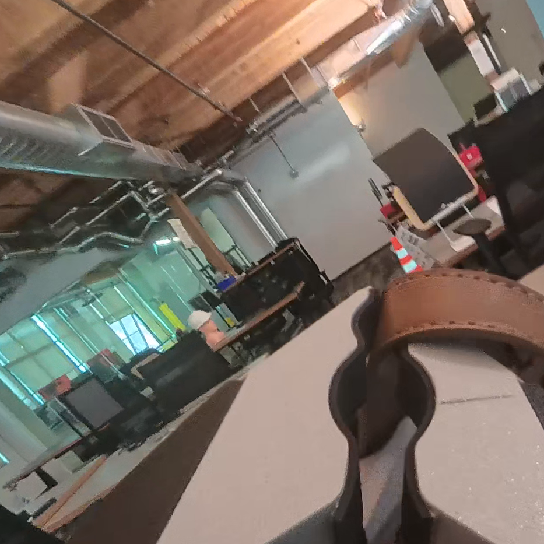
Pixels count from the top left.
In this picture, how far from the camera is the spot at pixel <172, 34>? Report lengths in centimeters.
The depth is 491.8 cm.
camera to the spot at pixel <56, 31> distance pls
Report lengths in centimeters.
Approximately 389.8 cm.
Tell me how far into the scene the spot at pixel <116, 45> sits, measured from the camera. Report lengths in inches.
I'd estimate 197.0 in.
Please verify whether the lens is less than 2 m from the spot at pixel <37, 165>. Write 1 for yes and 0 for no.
0
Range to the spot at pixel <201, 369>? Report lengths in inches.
Maybe 128.8 in.
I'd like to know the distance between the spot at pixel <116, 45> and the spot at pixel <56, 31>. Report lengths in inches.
roughly 46.2 in
